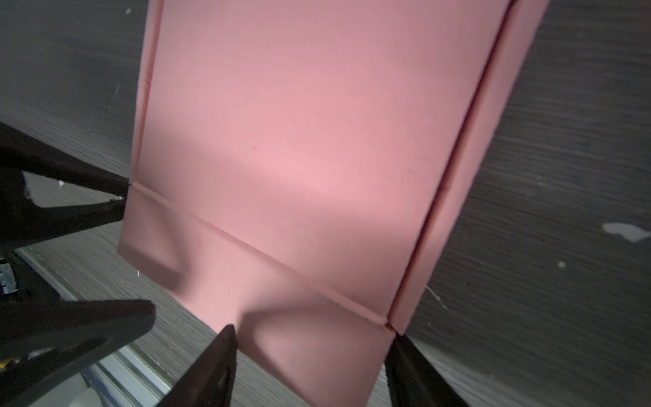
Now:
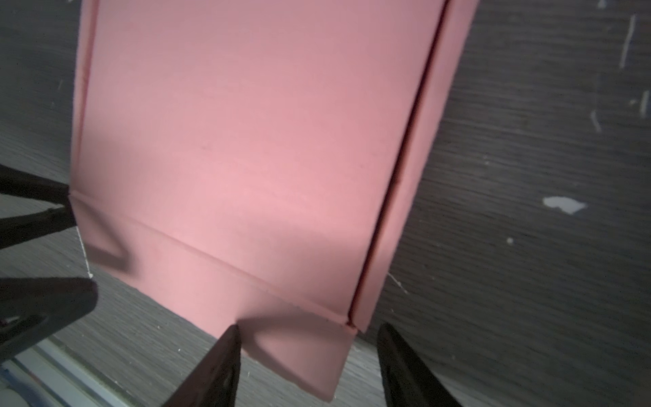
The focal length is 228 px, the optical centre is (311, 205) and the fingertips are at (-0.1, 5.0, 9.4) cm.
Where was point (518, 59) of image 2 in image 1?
[583, 77]
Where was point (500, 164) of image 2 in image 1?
[555, 185]
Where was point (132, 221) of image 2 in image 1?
[185, 213]
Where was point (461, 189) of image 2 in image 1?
[510, 209]
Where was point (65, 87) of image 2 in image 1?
[121, 92]
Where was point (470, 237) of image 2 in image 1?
[518, 257]
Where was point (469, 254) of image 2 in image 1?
[515, 275]
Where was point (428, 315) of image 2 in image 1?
[467, 331]
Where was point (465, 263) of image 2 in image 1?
[511, 283]
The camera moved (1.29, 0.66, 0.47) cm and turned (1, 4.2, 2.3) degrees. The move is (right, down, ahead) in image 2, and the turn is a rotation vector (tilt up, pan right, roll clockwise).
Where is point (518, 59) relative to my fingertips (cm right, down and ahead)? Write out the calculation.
Match in image 1: (583, 77)
Lens distortion: small
Corrected for the turn = (583, 77) rotated by (-1, -4.2, -2.3) degrees = (539, 82)
Shift in y = 82 - 59 = 23 px
Pixels from centre = 82 - 205 = -123 px
Depth = (focal length × move down - pixels from centre × move ahead) / shift = (228 × 0.66 - (-123) × 0.47) / 23 = (150.48 - (-57.81)) / 23 = 208.29 / 23 = 9.1 cm
Right of the camera ≈ 8.4 cm
Down from the camera ≈ -5.4 cm
From the fingertips = (right, down, depth) - fingertips = (8.4, -5.4, 9.1) - (-0.1, 5.0, 9.4) = (8.5, -10.4, -0.3) cm
Between the fingers? no
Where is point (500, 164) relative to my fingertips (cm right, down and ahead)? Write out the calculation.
Match in image 1: (555, 185)
Lens distortion: small
Corrected for the turn = (555, 185) rotated by (-1, -4.2, -2.3) degrees = (521, 182)
Shift in x = 521 - 500 = 21 px
Pixels from centre = 521 - 311 = 210 px
Depth = (focal length × move right - pixels from centre × move ahead) / shift = (228 × 1.29 - 210 × 0.47) / 21 = (294.12 - 98.7) / 21 = 195.42 / 21 = 9.3 cm
Right of the camera = (x - centre x) × depth / focal length = (500 - 311) × 9.3 / 228 = 7.7 cm
Down from the camera = (y - centre y) × depth / focal length = (164 - 205) × 9.3 / 228 = -1.7 cm
From the fingertips = (right, down, depth) - fingertips = (7.7, -1.7, 9.3) - (-0.1, 5.0, 9.4) = (7.8, -6.7, -0.1) cm
Between the fingers? no
